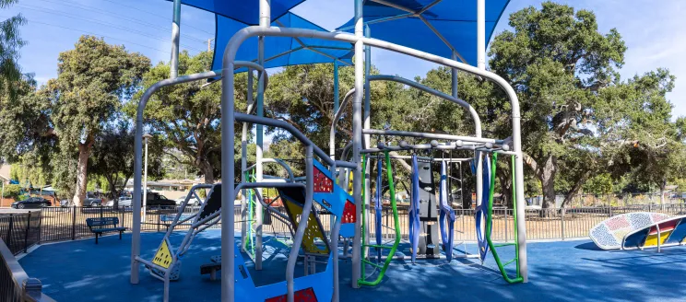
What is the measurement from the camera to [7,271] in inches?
129

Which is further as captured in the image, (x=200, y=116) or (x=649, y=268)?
(x=200, y=116)

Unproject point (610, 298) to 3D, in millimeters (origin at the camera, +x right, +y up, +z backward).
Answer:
(3891, -2150, -6652)

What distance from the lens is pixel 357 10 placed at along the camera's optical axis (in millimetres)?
7645

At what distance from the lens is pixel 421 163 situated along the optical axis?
9969 millimetres

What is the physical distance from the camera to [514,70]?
2525 cm

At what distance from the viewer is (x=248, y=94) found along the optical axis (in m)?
10.3

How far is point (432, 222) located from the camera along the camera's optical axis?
1070 cm

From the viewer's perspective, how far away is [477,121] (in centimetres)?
1051

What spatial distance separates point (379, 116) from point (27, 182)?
5636 centimetres

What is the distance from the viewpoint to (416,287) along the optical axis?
755 centimetres

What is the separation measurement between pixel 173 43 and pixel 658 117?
78.1 feet

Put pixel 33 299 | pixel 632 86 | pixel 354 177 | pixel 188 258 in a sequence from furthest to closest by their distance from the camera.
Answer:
1. pixel 632 86
2. pixel 188 258
3. pixel 354 177
4. pixel 33 299

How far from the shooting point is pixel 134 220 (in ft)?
25.7

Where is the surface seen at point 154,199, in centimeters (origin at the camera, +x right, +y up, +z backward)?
(-1463, -376, -3553)

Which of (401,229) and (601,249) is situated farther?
(401,229)

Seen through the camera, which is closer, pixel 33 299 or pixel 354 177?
pixel 33 299

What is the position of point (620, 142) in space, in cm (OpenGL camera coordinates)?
(1314, 41, -2164)

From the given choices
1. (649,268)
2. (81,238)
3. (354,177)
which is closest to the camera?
(354,177)

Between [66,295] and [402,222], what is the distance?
13723 millimetres

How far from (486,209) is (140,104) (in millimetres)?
6246

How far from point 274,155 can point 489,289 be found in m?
26.0

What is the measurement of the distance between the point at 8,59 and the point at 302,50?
7161 mm
